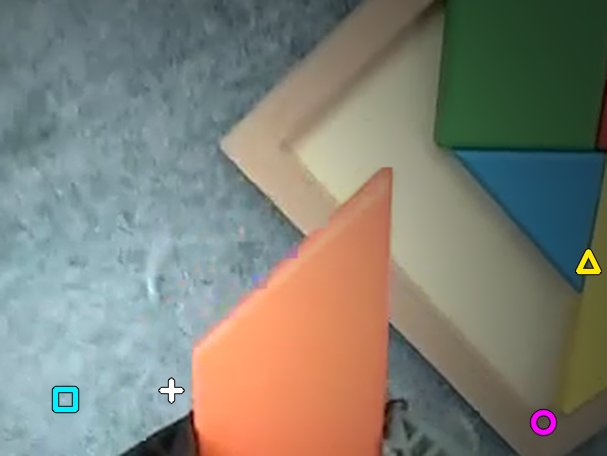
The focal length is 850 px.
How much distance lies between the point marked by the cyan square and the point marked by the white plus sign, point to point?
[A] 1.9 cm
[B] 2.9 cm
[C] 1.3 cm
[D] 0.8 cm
B
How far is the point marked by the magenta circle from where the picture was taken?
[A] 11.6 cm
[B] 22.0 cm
B
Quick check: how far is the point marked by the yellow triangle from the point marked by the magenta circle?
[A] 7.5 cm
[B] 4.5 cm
B
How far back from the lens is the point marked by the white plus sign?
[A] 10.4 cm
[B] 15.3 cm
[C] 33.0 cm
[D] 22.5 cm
D
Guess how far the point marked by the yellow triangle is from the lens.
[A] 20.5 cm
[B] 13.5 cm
A
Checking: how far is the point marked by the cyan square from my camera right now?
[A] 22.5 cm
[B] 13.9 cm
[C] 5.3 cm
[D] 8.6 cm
A
